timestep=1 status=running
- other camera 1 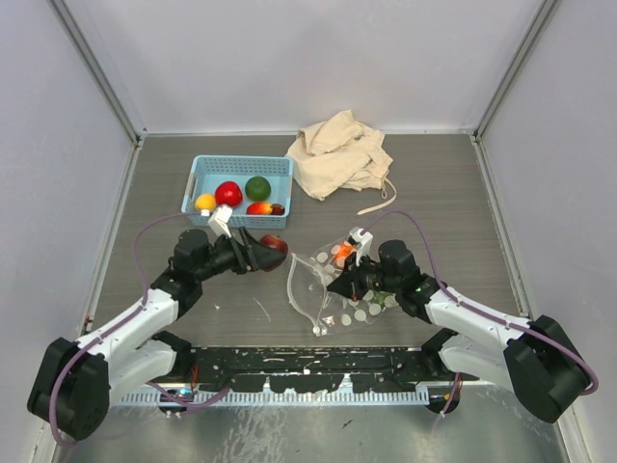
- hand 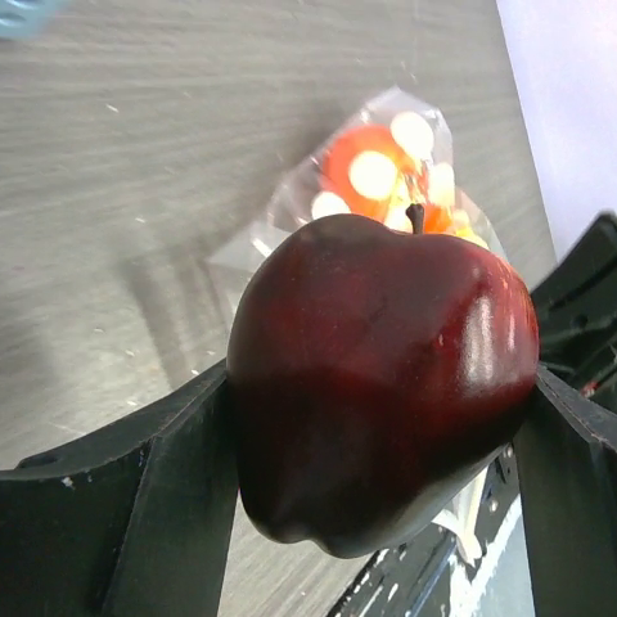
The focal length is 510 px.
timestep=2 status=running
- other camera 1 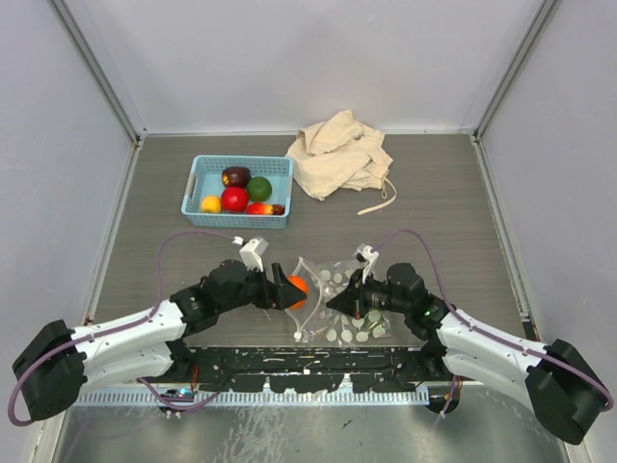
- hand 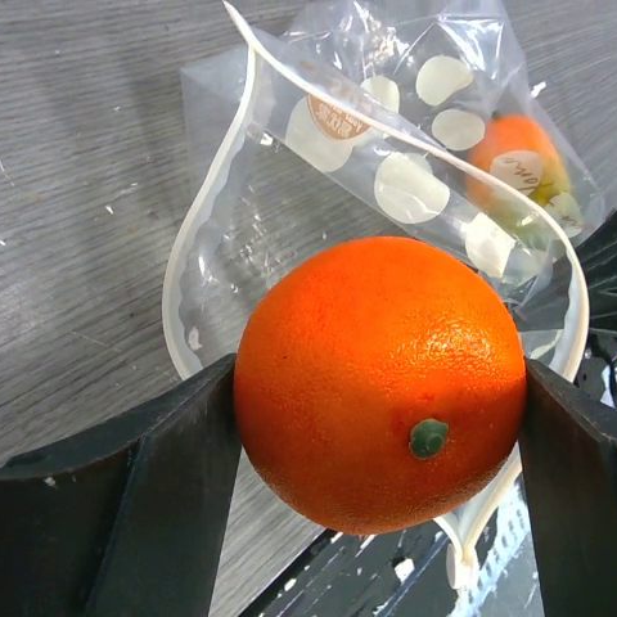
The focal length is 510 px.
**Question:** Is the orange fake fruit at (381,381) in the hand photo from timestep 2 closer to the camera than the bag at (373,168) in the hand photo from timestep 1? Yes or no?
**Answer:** yes

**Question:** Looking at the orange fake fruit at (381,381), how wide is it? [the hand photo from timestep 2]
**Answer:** ~0.069 m

